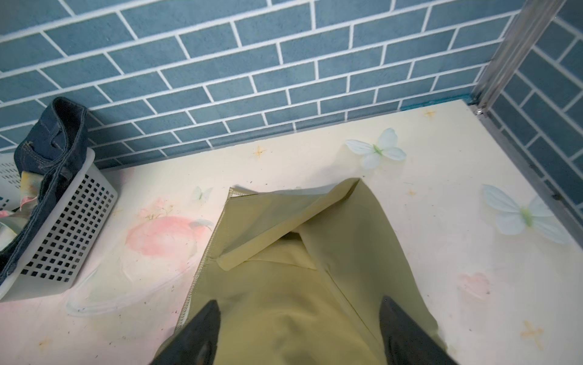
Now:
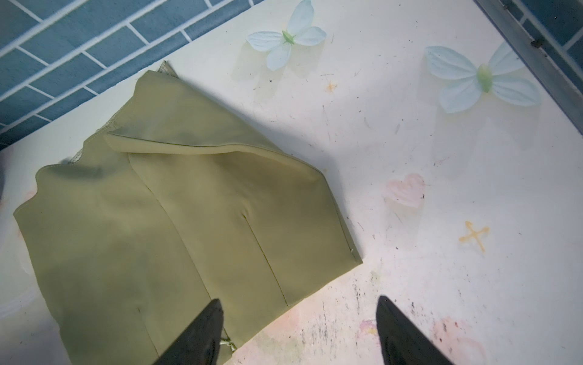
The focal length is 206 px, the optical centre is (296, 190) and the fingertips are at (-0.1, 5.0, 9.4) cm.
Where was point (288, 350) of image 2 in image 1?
out of view
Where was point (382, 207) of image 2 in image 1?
[456, 293]
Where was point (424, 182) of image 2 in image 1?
[488, 281]
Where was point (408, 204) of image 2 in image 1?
[477, 296]
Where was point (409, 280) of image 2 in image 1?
[482, 359]
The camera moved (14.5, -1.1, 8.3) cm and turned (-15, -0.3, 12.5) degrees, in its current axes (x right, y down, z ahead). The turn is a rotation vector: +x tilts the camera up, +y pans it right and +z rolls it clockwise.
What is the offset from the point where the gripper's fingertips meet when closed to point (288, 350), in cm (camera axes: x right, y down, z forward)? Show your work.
Same point in image 1: out of view, so can't triangulate
Depth by eye ≈ 20.4 cm
Right of the camera ≈ -0.8 cm
Down from the camera ≈ 14.8 cm
Offset = (right, down, depth) − fingertips = (-0.8, 14.8, 20.4) − (-0.1, 5.0, 9.4) = (-0.7, 9.8, 11.0) cm
Between the fingers? no
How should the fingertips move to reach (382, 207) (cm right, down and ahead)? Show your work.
Same point in image 1: (456, 293)
Lens distortion: small
Corrected for the turn = (456, 293) rotated by (15, 0.3, -12.5) degrees = (458, 199)
Parallax in x = 458 − 382 = 76 px
Pixels from centre = 458 − 296 = 162 px
Depth = (focal length × move right − pixels from centre × move ahead) ÷ parallax = (206 × 14.5 − 162 × 8.3) ÷ 76 = (2987 − 1344.6) ÷ 76 = 1642.4 ÷ 76 = 21.6 cm
Right of the camera ≈ 9.1 cm
Down from the camera ≈ 1.6 cm
Offset = (right, down, depth) − fingertips = (9.1, 1.6, 21.6) − (-0.1, 5.0, 9.4) = (9.2, -3.4, 12.2) cm
Between the fingers? no
